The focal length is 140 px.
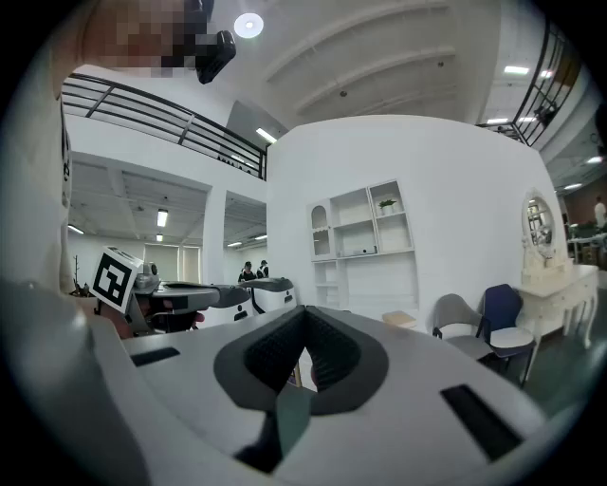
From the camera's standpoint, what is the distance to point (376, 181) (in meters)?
1.431

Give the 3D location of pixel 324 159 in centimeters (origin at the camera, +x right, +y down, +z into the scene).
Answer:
(27.6, -110.0, 187.1)

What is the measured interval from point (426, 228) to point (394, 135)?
3.813ft

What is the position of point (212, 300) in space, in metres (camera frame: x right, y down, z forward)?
(-0.139, 0.095, 0.184)

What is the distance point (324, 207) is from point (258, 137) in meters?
4.448

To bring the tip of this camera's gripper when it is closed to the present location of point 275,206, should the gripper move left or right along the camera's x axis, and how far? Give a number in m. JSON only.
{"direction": "left", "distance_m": 0.505}

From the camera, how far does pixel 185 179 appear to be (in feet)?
4.929

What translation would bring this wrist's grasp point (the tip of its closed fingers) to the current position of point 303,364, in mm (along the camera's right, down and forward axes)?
(-14, 1104, 940)

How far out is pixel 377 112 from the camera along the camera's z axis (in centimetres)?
365.7

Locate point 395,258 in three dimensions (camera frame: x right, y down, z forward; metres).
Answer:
(0.899, 0.211, 1.291)

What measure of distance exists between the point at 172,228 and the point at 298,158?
14.726ft

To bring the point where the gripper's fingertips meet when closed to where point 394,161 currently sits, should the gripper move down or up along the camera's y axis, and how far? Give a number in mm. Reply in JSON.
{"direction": "up", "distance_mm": 892}

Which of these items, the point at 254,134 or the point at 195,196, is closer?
the point at 195,196

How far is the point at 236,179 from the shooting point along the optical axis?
83.64 inches

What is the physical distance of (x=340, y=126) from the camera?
5.902 ft

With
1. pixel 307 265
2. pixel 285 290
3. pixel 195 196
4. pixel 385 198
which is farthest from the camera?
pixel 195 196

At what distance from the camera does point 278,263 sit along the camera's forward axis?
7.255 feet

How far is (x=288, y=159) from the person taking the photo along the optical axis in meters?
2.339

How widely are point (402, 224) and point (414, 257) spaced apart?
0.392m

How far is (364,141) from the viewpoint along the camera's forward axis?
154.8 cm

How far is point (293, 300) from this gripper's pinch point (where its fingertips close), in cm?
177.6

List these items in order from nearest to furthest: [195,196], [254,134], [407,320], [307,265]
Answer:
[407,320]
[307,265]
[195,196]
[254,134]

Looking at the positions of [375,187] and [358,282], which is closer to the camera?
[375,187]

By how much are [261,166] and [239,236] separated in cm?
360.2

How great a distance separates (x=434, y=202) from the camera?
107.3 centimetres

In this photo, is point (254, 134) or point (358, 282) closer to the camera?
point (358, 282)

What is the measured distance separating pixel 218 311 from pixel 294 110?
5.792 meters
